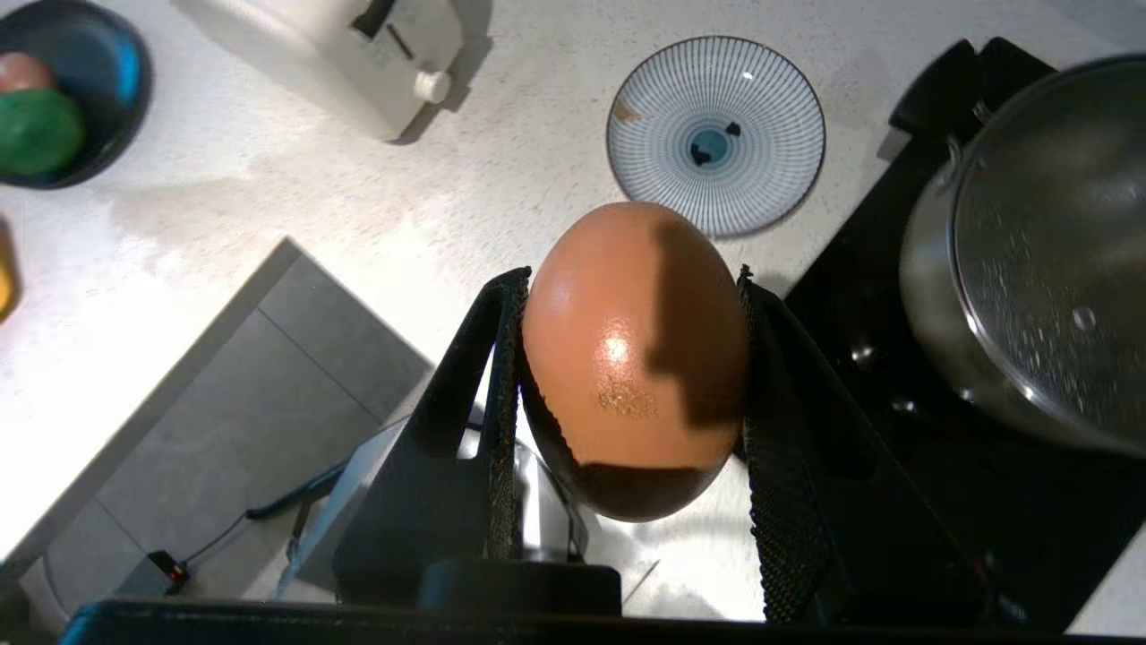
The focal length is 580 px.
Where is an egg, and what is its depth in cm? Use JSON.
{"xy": [636, 359], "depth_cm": 8.9}
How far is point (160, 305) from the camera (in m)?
0.546
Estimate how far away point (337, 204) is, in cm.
54.1
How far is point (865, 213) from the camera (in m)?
0.485
